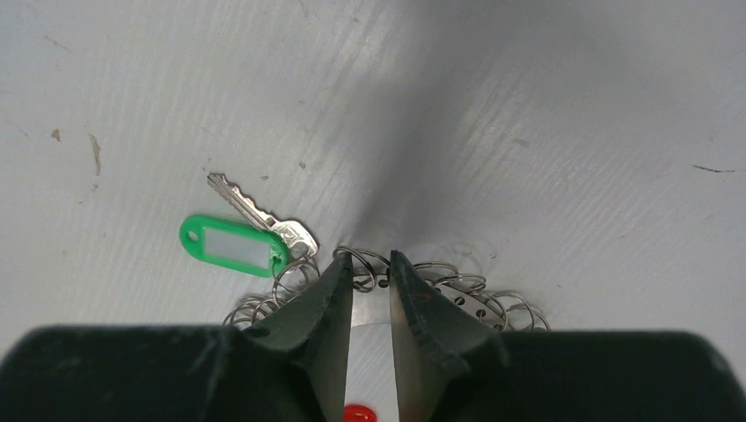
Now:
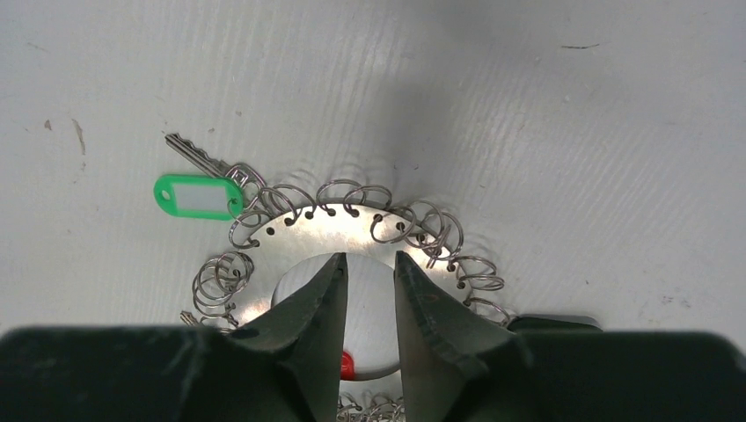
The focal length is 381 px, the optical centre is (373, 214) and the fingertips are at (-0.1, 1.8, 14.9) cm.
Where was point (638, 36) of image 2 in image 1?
out of view
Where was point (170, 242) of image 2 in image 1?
[188, 284]
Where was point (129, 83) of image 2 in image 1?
[172, 108]
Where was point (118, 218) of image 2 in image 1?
[128, 249]
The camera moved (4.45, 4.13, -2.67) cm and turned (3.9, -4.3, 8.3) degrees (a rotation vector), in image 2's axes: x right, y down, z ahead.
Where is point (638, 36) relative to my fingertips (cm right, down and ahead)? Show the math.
Same point in image 1: out of view, so can't triangulate
Estimated depth: about 14.3 cm
Right of the camera: about 10.1 cm
Down from the camera: about -6.8 cm
Offset = (right, down, depth) - fingertips = (10.1, -6.8, 14.3) - (-0.1, 1.8, 14.9) = (10.2, -8.6, -0.6) cm
If I closed now, would that point be between the fingertips? no
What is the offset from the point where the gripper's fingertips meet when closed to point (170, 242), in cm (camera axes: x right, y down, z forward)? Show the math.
Same point in image 1: (188, 284)
Lens distortion: small
With the camera's turn undone = (188, 284) rotated by (-3.9, 4.3, -8.3) degrees = (233, 332)
Disparity in y = 332 - 242 = 90 px
Pixels from centre = 332 - 214 = 118 px
Depth = (focal length * move down - pixels from centre * move ahead) / disparity = (381 * 4.13 - 118 * (-2.67)) / 90 = (1573.53 - (-315.06)) / 90 = 1888.59 / 90 = 21.0 cm
Right of the camera: about -11.4 cm
Down from the camera: about 1.5 cm
Offset = (right, down, depth) - fingertips = (-11.4, 1.5, 21.0) - (-0.1, 1.8, 14.9) = (-11.3, -0.3, 6.1) cm
If I closed now, would that point be between the fingertips? no
